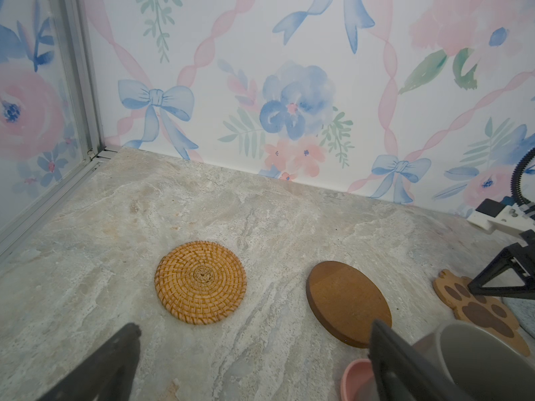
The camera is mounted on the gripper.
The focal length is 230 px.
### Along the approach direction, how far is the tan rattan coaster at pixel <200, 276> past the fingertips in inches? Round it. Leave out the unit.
6

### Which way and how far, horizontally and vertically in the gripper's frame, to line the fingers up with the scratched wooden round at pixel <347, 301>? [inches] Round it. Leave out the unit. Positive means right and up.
(5, -6)

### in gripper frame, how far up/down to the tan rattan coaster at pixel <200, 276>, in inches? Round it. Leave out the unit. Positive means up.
-4

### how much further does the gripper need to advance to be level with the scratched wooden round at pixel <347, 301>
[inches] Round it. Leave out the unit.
6

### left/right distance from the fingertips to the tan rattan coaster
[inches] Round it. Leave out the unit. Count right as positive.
-2

